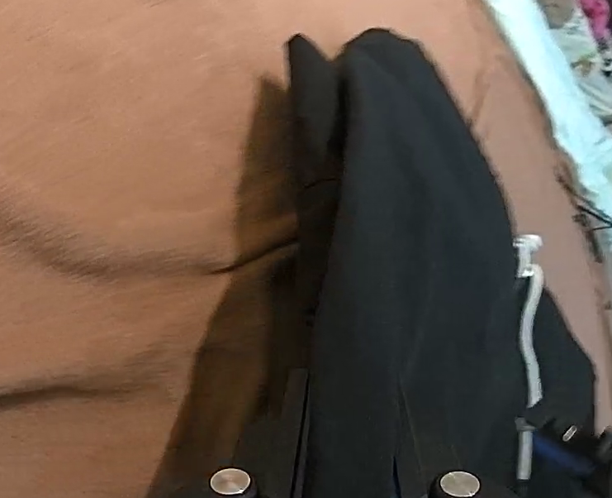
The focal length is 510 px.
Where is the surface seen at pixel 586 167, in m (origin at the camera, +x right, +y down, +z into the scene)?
(0.715, -0.211, 1.151)

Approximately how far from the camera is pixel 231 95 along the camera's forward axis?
0.223 m

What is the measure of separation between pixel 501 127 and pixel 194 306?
1.912 feet

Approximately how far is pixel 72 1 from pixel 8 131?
0.066 meters

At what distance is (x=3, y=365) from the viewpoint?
0.375 feet

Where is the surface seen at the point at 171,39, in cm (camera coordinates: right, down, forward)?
(-5.9, -9.0, 20.3)

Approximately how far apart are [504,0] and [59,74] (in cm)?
99.4

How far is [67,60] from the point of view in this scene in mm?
157

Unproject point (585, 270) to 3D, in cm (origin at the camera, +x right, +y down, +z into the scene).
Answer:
(52.6, 3.9, 85.7)

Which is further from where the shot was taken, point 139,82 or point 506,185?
point 506,185

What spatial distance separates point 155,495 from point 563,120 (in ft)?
3.820

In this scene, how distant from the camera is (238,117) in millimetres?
223

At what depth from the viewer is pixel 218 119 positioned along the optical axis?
0.694ft

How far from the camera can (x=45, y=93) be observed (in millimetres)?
148

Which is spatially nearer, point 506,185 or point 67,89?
point 67,89

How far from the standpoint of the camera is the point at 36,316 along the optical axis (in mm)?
126

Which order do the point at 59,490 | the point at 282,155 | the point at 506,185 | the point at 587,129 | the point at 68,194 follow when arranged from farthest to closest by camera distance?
1. the point at 587,129
2. the point at 506,185
3. the point at 282,155
4. the point at 68,194
5. the point at 59,490

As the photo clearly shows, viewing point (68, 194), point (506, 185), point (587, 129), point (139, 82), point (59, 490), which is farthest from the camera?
point (587, 129)

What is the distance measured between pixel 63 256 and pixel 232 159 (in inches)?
3.64

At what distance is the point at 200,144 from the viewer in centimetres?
19.8

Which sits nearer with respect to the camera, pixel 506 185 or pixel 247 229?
pixel 247 229

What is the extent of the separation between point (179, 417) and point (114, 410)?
0.077 ft

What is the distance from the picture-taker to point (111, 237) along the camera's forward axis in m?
0.153
